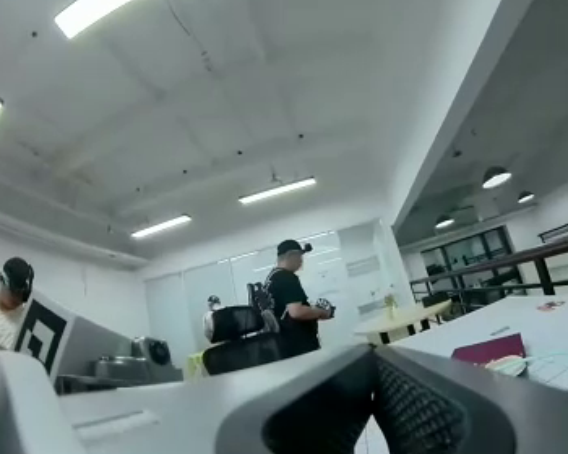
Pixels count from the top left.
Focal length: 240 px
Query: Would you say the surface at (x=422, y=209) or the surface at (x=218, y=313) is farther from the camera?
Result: The more distant is the surface at (x=422, y=209).
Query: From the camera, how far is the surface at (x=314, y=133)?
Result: 12.8 ft from the camera.
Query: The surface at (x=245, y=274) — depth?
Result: 16.1 ft, roughly.
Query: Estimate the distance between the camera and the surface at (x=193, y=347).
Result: I'd say 16.1 ft.
